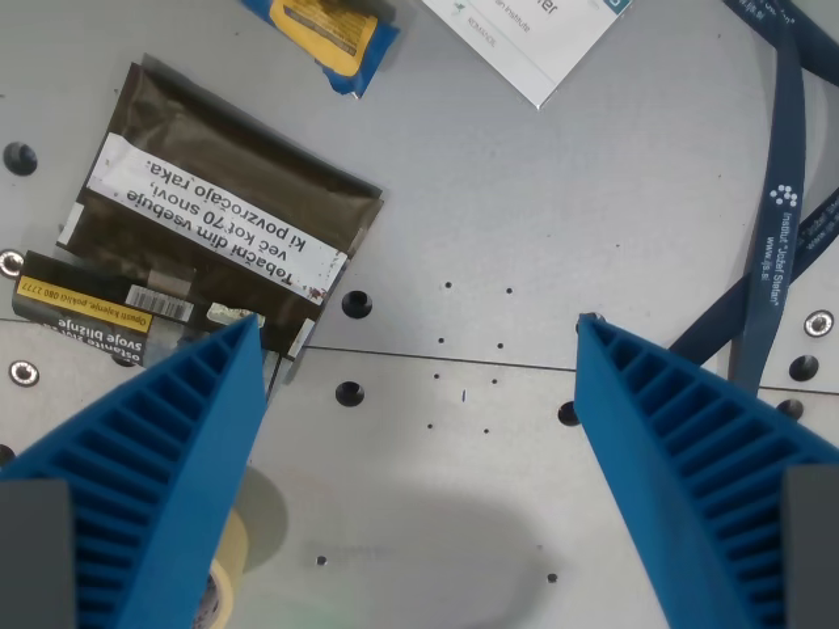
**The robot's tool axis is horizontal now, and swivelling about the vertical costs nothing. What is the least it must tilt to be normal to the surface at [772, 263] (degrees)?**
71°

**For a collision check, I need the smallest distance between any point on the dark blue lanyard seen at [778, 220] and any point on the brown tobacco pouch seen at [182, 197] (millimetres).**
206 millimeters

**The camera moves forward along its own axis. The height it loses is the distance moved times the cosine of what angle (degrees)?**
24°

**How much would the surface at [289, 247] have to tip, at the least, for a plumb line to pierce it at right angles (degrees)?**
1°

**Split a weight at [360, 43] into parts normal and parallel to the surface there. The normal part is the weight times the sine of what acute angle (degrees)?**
58°

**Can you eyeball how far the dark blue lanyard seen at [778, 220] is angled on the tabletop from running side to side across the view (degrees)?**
87°

